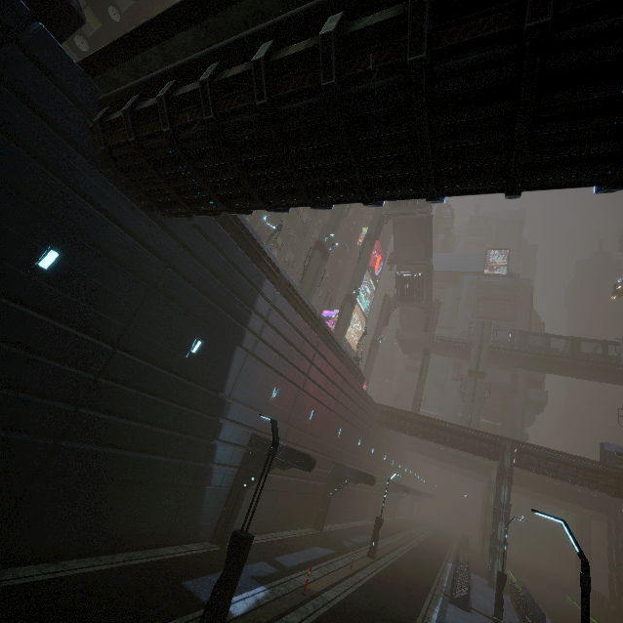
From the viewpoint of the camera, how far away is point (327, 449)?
80.3 ft

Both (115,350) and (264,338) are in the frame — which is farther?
(264,338)

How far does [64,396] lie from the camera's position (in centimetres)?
867

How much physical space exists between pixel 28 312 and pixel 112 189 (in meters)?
4.04

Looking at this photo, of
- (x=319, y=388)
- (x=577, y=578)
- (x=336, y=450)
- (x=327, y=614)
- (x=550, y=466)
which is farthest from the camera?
(x=577, y=578)

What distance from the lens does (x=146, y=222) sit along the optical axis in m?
10.1

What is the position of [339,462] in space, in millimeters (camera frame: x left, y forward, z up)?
(-2286, 25579, -12347)

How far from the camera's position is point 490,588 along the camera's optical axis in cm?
2594

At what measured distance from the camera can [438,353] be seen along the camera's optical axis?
5287cm

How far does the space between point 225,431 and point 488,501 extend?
153ft

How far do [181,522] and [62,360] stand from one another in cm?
866

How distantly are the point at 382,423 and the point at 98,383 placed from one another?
31.9m

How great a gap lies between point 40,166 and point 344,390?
23.0m

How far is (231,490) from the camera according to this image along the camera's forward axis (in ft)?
48.9

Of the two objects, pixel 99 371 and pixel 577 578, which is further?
pixel 577 578

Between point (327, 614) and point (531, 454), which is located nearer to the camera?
point (327, 614)

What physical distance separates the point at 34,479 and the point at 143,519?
4469 mm

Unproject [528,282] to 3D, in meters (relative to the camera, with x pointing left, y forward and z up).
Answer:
(-42.69, 61.36, 5.67)

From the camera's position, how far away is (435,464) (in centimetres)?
6137

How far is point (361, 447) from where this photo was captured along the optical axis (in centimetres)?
3247

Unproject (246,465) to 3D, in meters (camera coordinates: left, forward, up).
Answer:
(3.17, 15.28, -7.52)

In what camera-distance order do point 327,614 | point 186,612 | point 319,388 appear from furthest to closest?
1. point 319,388
2. point 327,614
3. point 186,612

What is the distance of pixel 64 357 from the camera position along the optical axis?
8572mm
